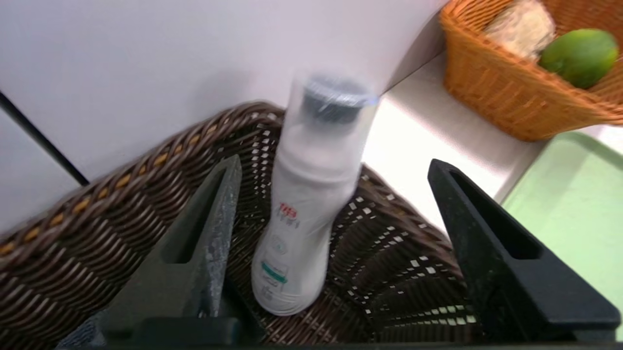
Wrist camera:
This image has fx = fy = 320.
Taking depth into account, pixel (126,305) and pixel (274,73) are 17.2 centimetres apart.
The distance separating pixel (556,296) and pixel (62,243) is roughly 18.8 centimetres.
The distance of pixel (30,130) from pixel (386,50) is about 27.7 centimetres.
